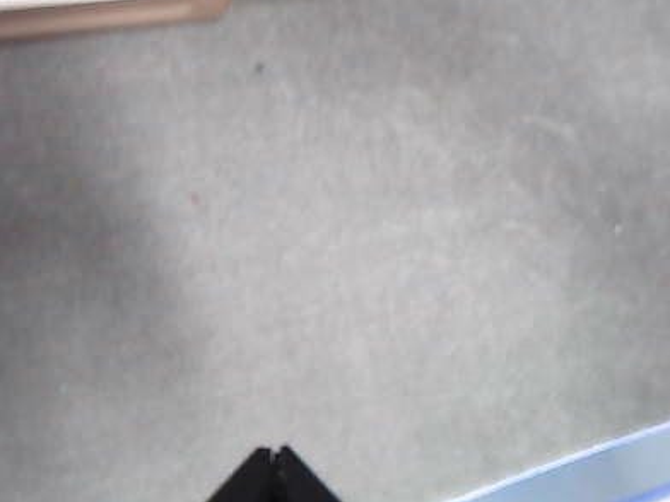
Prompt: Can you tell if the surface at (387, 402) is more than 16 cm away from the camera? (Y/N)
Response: Y

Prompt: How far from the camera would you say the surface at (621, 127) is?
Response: 39.8 cm

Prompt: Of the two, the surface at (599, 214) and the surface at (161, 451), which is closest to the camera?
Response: the surface at (161, 451)

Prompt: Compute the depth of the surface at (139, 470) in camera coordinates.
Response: 26.9 cm

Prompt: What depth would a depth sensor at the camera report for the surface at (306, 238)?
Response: 32.0 cm

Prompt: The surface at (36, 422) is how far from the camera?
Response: 26.1 cm

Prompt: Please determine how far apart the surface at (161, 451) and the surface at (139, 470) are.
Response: 1.0 cm

